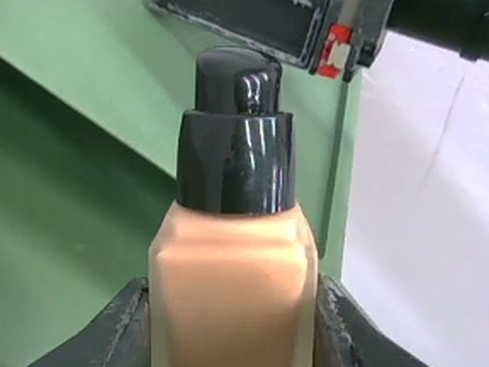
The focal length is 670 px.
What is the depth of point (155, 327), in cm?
13.4
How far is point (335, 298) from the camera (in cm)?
12.8
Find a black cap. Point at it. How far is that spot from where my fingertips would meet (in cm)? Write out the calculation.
Where the fingertips would meet: at (231, 292), depth ≈ 14.9 cm
Black cap: at (236, 167), depth ≈ 12.9 cm
Forward = object depth − fingertip depth = 12.9 − 14.9 = -2.0 cm
Right of the fingertips ≈ 0.1 cm
Down from the fingertips ≈ -2.7 cm
Straight-line distance = √(forward² + right² + down²) = √((-2.0)² + 0.1² + (-2.7)²) = 3.4 cm
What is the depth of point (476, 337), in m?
0.647
